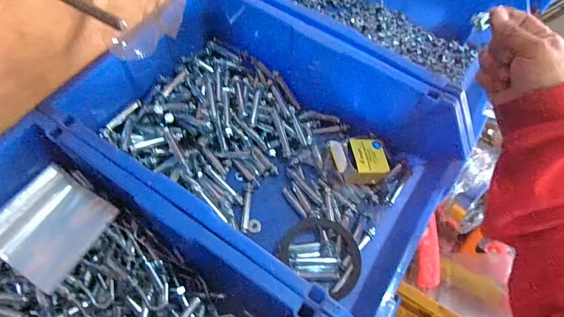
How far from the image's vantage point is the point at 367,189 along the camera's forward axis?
0.55 metres

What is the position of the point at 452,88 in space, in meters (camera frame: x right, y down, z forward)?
(0.207, -0.085, 0.447)

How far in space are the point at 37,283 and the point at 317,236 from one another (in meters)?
0.34

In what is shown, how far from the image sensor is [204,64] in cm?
56.9

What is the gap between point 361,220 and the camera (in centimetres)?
52.2

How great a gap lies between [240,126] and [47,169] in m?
0.26

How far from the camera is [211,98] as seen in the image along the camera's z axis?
0.54 m

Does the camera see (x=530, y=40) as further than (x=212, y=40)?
No

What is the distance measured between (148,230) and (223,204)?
10.2 centimetres

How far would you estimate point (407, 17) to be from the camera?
0.70 meters

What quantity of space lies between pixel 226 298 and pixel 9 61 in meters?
0.36

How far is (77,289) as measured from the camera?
0.43 meters

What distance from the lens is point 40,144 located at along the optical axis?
1.425 feet

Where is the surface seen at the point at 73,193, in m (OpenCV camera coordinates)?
(-0.258, 0.042, 0.453)

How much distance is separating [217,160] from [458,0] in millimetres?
500

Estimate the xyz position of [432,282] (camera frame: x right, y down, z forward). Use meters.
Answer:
(0.258, 0.212, 0.644)

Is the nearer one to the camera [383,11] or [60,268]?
[60,268]

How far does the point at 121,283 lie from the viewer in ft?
1.39

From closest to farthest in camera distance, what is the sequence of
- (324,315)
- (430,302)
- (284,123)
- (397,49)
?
1. (324,315)
2. (430,302)
3. (284,123)
4. (397,49)

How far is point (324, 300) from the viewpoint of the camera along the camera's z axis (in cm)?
33.3

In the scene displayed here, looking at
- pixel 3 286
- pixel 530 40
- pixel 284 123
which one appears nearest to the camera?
pixel 530 40

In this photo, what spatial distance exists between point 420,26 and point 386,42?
7.8 centimetres

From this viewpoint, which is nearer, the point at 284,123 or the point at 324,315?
the point at 324,315
